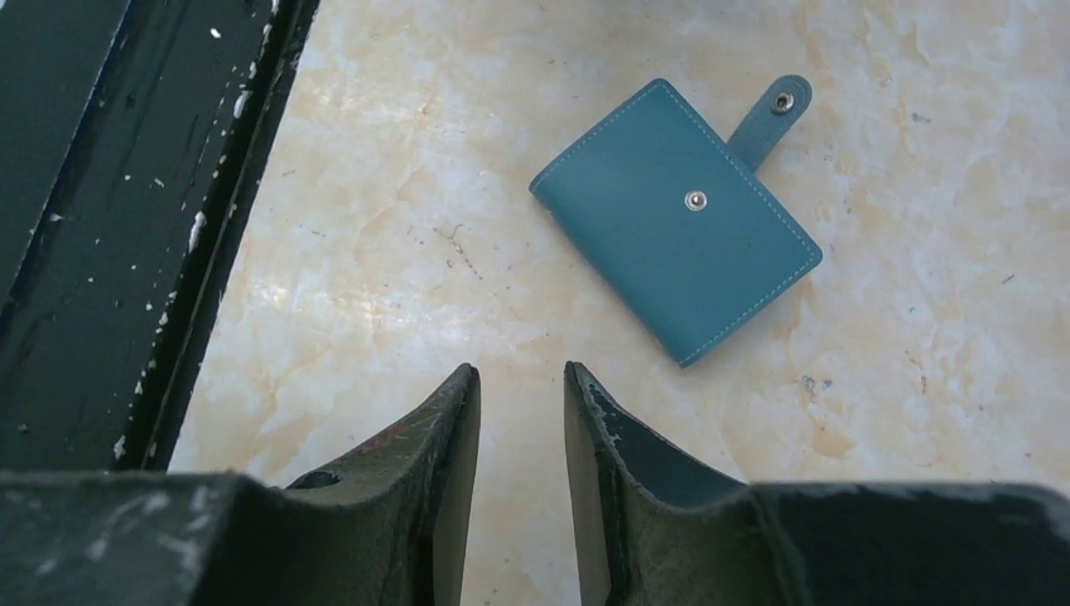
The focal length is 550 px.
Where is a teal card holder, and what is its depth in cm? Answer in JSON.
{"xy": [678, 226], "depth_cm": 22.8}
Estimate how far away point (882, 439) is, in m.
0.246
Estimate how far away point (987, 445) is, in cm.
24.9
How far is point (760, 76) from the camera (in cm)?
27.7
